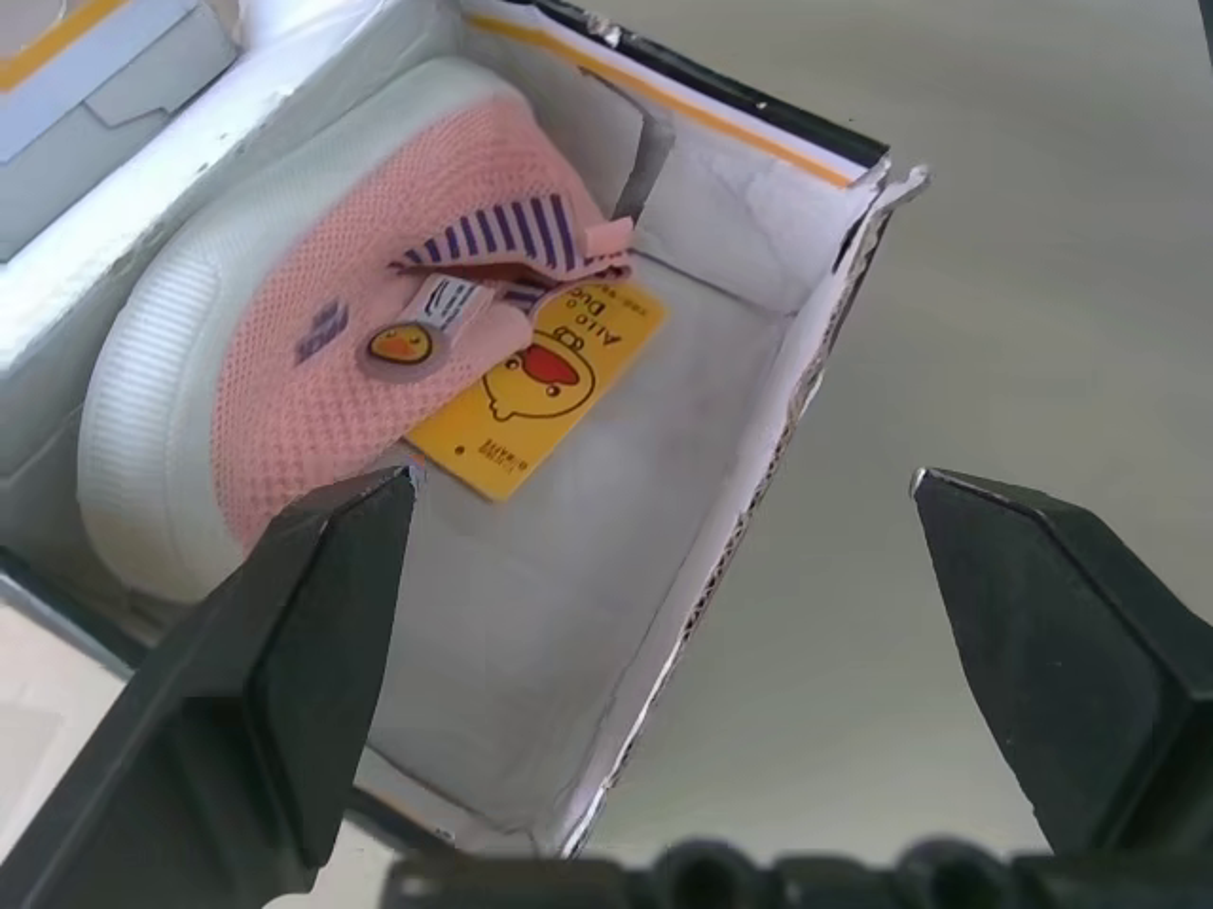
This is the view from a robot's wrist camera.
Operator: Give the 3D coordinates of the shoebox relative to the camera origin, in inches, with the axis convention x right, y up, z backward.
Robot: (-0.5, -1.5, -7.7)
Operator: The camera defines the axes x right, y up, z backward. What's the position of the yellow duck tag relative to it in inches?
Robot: (-1.2, 0.2, -8.1)
